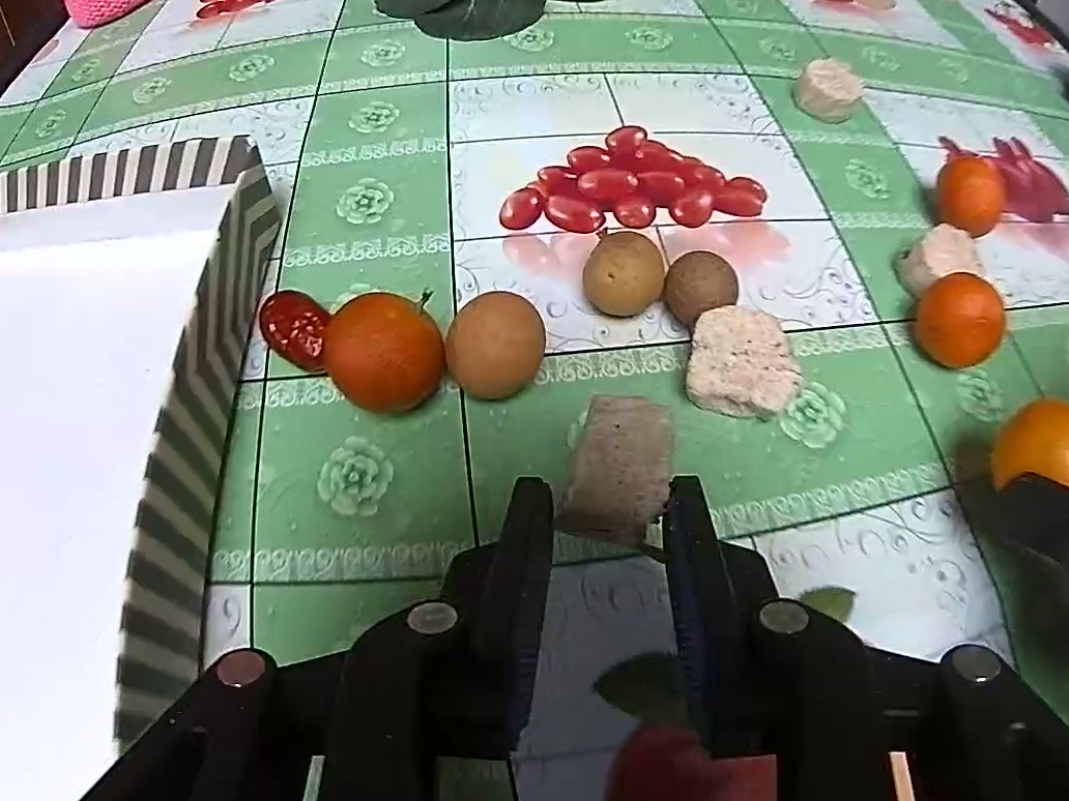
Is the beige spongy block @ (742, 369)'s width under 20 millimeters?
no
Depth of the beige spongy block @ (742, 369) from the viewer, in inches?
6.5 inches from the camera.
